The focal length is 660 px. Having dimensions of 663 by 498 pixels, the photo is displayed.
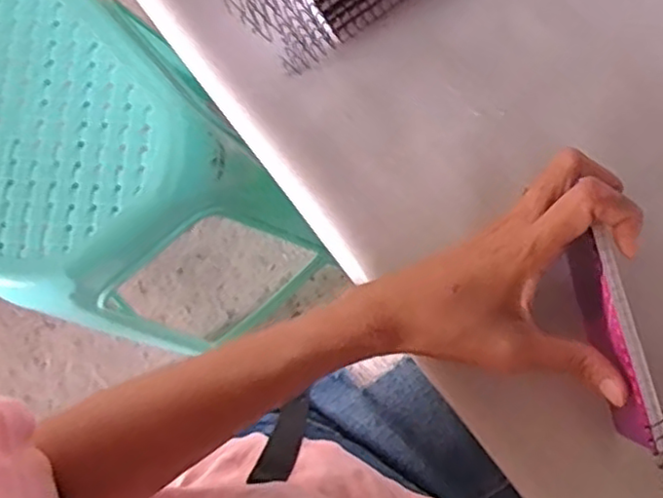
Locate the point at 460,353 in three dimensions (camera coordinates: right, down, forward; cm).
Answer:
(6.4, 5.1, 31.7)

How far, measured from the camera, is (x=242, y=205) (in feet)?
2.483

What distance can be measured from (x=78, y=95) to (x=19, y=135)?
0.219 feet

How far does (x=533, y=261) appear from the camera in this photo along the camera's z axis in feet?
0.995

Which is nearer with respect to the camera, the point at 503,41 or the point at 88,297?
the point at 503,41

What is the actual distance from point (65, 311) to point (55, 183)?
0.128m

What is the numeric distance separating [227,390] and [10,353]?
101.5cm

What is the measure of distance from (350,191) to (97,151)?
37.8 cm

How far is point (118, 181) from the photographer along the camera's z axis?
2.245 feet

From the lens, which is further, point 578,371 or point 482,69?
point 482,69

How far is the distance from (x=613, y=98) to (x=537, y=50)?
0.181 ft

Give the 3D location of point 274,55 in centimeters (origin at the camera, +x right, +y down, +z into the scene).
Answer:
(-3.2, -11.5, 40.3)

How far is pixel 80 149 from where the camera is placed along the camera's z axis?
0.695 meters

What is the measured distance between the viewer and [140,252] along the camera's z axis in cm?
71.7

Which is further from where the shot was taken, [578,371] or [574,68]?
[574,68]

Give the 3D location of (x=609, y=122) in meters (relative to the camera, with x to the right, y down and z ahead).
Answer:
(0.167, -0.077, 0.371)

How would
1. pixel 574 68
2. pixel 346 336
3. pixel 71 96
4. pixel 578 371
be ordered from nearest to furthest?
pixel 578 371
pixel 346 336
pixel 574 68
pixel 71 96

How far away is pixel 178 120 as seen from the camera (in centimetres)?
70.0

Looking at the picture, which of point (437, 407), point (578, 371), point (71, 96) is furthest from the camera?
point (71, 96)

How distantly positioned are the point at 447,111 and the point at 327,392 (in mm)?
260

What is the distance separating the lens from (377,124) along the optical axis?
395 millimetres

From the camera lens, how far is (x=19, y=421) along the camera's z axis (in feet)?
1.141

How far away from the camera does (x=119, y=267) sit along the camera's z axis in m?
0.717
